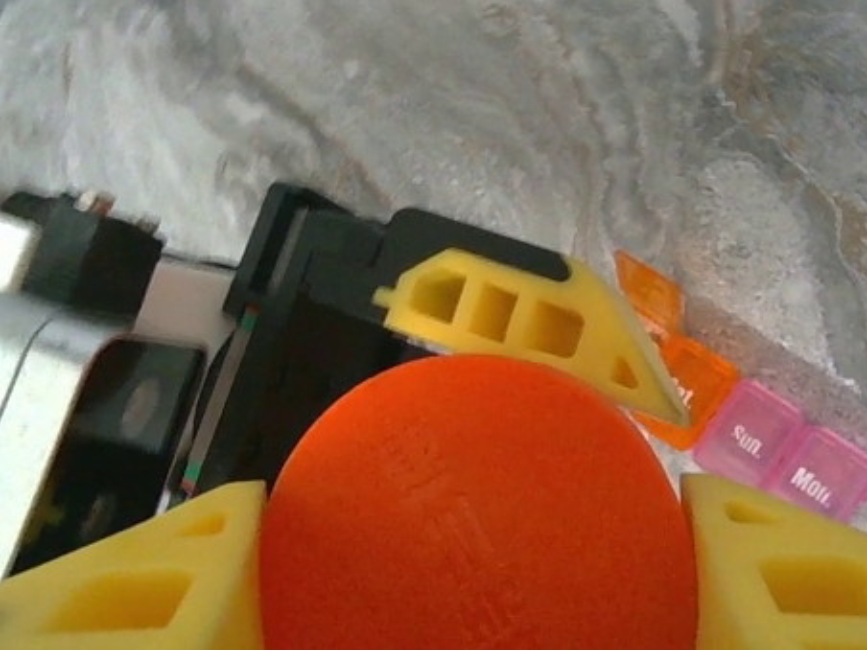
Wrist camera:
Question: Would rotating the camera to the right push the pill box at (749, 413) further from the centre of view?
Options: no | yes
Answer: no

Question: If the pill box at (749, 413) were pushed sideways toward the image's nearest edge, would it go left or right?
Options: right | left
Answer: right

